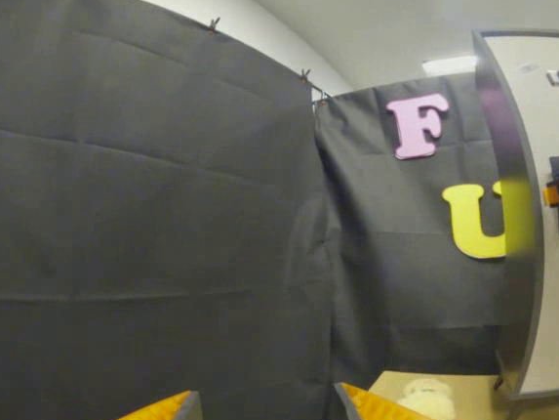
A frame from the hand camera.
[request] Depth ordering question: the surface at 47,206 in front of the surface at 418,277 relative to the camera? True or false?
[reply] true
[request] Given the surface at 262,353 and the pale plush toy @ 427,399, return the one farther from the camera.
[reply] the surface at 262,353
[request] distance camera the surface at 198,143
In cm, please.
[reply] 88.2 cm
